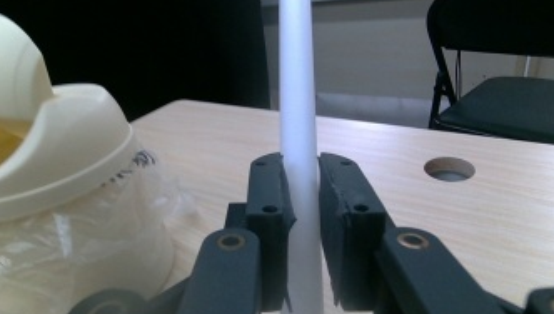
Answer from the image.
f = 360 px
* **distance camera to the rod at [297, 87]:** 11.7 cm
* **viewer distance to the surface at [42, 271]:** 21.4 cm
* **the surface at [334, 57] observed depth:** 167.5 cm
* **range the surface at [461, 40] to the rod at [297, 87]:** 92.2 cm
* **larger camera distance the surface at [64, 276] or the surface at [506, 114]:** the surface at [506, 114]
* **less depth (the surface at [119, 273] vs the surface at [461, 40]):** the surface at [119, 273]
